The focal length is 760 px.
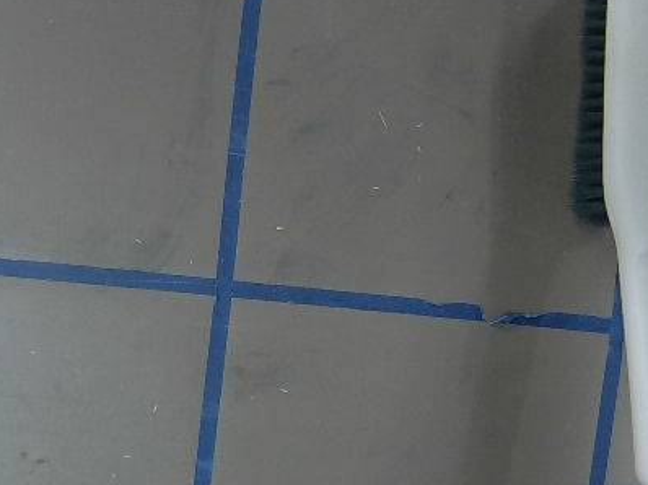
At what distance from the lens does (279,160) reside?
16.89 inches

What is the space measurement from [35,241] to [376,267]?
7.62 inches

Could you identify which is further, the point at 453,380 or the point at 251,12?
the point at 453,380

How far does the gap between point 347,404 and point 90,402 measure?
14.8 centimetres

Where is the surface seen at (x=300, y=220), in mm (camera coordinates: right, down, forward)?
(-14, -13, 433)

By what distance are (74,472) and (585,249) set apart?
325 mm

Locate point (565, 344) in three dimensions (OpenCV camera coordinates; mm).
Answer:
(145, 61, 456)

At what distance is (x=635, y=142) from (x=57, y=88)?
309 millimetres

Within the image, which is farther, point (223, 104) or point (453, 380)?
point (453, 380)

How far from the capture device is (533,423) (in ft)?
1.502

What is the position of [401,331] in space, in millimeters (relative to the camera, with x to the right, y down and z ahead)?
(45, 52, 444)

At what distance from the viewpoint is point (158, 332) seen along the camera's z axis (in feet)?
1.407

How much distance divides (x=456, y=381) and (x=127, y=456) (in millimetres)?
197

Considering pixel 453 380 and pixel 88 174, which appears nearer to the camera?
pixel 88 174

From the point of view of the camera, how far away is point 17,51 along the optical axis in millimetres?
408

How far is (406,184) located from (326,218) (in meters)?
0.050

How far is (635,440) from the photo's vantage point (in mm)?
383

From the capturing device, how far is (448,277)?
1.460ft

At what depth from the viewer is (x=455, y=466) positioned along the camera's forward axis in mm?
454

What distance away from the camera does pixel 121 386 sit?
42.9 centimetres

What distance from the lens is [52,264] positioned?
0.419 meters
